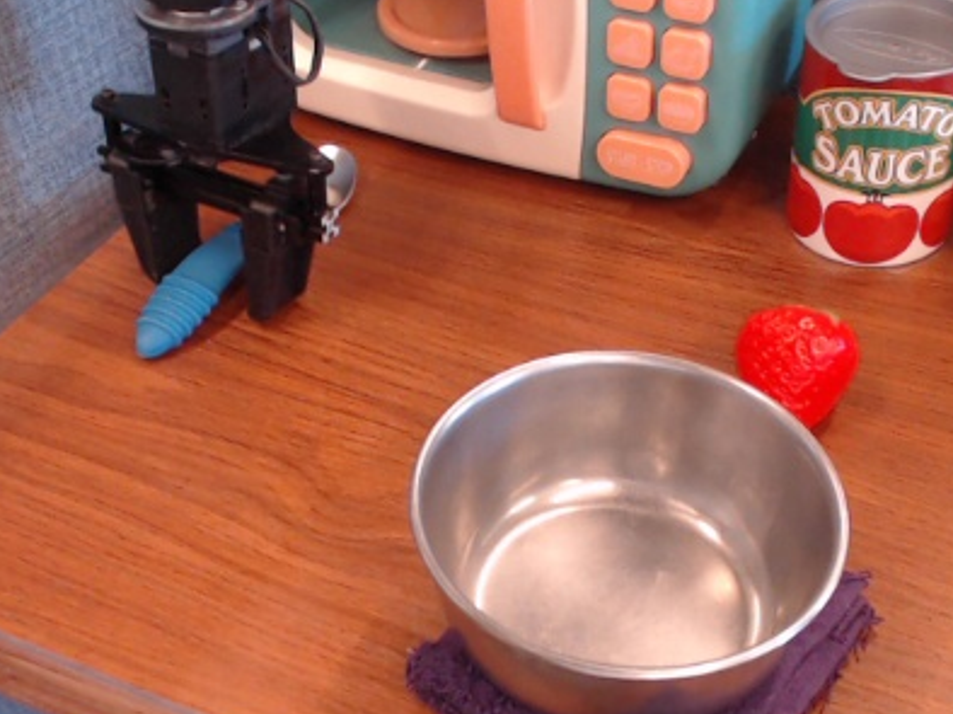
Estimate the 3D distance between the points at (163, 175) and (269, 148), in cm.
5.2
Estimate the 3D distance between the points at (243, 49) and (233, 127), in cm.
2.6
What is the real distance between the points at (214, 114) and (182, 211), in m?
0.07
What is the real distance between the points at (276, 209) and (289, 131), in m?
0.03
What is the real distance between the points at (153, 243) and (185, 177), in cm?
3.2
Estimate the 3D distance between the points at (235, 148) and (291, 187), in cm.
2.3
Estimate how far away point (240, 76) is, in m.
0.51
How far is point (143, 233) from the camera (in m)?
0.55
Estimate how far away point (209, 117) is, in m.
0.51
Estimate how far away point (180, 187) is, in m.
0.54
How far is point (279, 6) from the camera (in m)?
0.51
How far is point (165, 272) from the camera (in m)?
0.57
